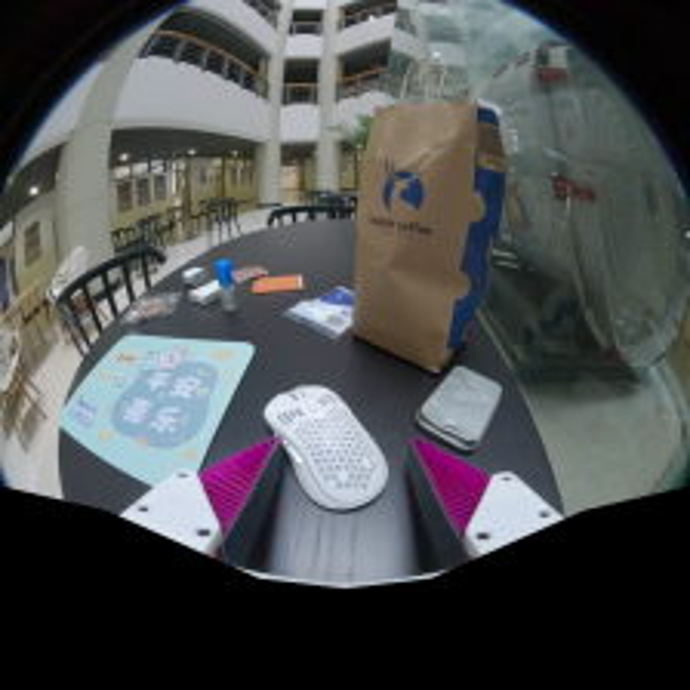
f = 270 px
Need depth of pixel column 226, row 411 from the camera.

24.0 cm, roughly.

pixel column 192, row 334 or pixel column 263, row 241 nearer to camera

Going with pixel column 192, row 334.

Range to pixel column 515, row 343?

Roughly 143.6 cm from the viewpoint.

How far is pixel column 509, row 312 from where the picture was taken?

Roughly 154.7 cm from the viewpoint.

depth from camera for pixel column 324, row 494

The depth is 16.1 cm.

